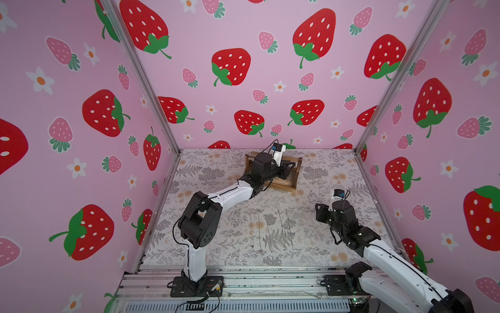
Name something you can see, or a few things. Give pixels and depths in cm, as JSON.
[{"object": "wooden jewelry display stand", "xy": [290, 184], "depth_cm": 105.1}, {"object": "silver chain necklace", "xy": [251, 215], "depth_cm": 95.8}, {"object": "aluminium rail frame", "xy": [246, 290], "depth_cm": 75.1}]
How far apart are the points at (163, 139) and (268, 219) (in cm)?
77.5
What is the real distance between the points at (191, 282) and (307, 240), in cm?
51.9
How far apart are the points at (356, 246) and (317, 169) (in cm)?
60.6
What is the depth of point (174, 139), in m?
1.191
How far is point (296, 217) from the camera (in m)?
0.947
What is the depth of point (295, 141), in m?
1.235
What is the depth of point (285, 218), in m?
0.944
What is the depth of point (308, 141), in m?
1.236
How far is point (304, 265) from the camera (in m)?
0.813
